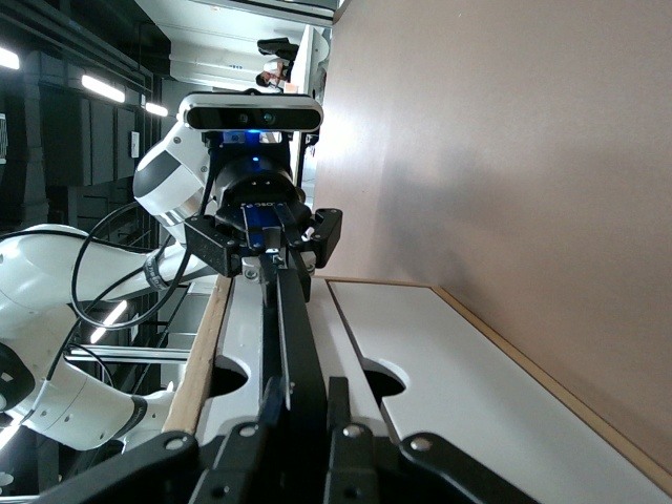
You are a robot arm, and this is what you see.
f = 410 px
1. Say the depth of the surface at (240, 237). Report lengths in centimeters. Digits only.
30.6
2. Say the depth of the surface at (301, 301). Report lengths in centimeters. Digits only.
20.4
3. Say the depth of the surface at (369, 398). Report lengths in centimeters. Digits only.
18.2
4. Say the depth of the surface at (533, 30). Report lengths in centimeters. Digits only.
28.5
5. Say the depth of the surface at (641, 406). Report lengths in centimeters. Digits only.
18.6
6. Say the depth of the surface at (421, 328). Report lengths in centimeters. Digits only.
27.5
